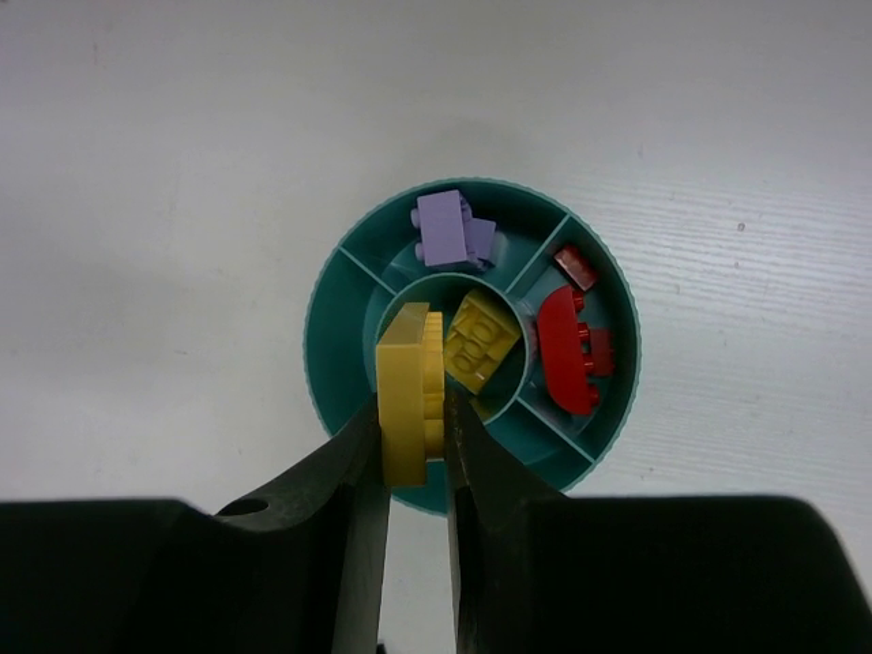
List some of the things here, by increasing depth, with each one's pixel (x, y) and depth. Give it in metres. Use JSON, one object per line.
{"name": "purple toy block", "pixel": [442, 218], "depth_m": 0.237}
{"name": "red toy block", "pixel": [566, 364], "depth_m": 0.257}
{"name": "purple toy block", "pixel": [478, 233], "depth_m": 0.262}
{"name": "red toy block", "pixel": [601, 350], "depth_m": 0.266}
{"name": "red toy block", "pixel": [568, 259], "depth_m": 0.271}
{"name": "teal divided bowl", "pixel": [374, 270], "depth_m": 0.275}

